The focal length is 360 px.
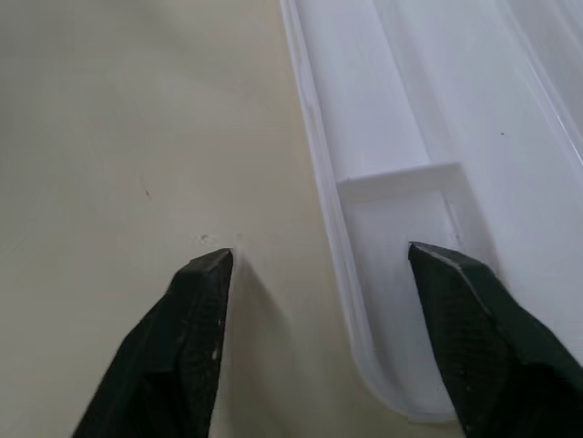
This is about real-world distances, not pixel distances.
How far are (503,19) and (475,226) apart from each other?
8.6 centimetres

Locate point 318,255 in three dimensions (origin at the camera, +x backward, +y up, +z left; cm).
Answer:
(-10.6, -1.1, -0.9)

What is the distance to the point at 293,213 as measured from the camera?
0.111m

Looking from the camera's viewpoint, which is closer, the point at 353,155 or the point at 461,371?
the point at 461,371

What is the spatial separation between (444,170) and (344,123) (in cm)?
3.6

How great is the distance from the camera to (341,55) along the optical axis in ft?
0.444

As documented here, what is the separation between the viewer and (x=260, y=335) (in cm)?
9.9

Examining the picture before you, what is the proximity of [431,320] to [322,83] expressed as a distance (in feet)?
0.291

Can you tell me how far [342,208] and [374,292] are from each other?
0.027m

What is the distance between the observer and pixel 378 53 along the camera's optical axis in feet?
0.444

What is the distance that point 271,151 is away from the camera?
0.393 feet

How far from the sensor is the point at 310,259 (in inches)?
4.15

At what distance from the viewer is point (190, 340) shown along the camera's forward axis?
0.066 metres

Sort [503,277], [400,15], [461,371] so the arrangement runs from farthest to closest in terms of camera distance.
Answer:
[400,15] → [503,277] → [461,371]

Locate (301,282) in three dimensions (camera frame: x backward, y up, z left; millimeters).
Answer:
(-103, -18, -4)

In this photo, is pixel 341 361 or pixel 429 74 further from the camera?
pixel 429 74

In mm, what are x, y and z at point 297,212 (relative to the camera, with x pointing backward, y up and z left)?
(-111, 2, -3)

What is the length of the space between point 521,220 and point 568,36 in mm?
76

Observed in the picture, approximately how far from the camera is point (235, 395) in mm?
93

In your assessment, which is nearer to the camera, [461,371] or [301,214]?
[461,371]

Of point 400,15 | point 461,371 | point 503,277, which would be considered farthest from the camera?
point 400,15

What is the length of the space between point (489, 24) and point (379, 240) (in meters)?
0.098

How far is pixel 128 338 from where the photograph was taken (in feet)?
0.215
